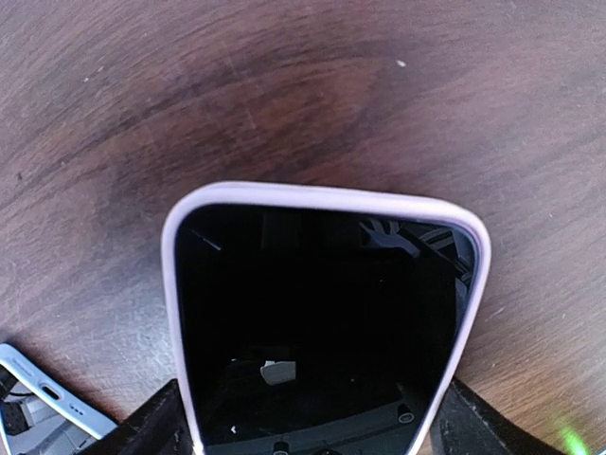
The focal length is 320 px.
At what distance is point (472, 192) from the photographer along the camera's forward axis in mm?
73

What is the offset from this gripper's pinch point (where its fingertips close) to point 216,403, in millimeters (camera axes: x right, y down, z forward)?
(-28, -3, -11)

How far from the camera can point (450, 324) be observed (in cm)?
7.9

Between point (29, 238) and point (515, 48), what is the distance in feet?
0.505

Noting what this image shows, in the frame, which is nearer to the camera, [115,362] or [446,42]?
[446,42]

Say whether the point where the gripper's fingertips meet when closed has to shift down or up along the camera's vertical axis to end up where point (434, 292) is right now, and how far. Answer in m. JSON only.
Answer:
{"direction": "up", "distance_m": 0.037}

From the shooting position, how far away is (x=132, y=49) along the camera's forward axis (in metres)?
0.063

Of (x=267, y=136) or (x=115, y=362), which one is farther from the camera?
(x=115, y=362)

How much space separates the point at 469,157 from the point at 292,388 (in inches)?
2.99

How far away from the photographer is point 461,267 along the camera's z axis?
7.5 centimetres

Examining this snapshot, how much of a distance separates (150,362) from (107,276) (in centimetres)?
3.2

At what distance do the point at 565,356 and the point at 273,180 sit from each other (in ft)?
0.419

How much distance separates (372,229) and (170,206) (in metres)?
0.049

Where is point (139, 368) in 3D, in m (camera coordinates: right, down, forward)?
(-0.057, 0.048, 0.091)

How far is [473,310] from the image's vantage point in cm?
7.8

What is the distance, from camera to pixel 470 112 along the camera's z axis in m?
0.067

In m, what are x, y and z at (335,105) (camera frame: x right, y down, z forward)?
(0.006, -0.027, 0.068)

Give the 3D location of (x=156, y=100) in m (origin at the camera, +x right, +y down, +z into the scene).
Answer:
(-0.036, -0.030, 0.067)

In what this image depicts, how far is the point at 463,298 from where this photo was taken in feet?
0.252

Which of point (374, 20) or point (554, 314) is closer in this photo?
point (374, 20)

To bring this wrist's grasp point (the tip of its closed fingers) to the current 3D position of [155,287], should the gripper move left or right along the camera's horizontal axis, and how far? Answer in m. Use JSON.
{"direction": "left", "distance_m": 0.044}

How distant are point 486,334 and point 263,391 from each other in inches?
2.72

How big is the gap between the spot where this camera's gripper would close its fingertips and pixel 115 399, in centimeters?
7.8

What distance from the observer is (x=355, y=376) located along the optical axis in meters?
0.081

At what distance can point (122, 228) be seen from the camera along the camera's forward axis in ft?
0.252
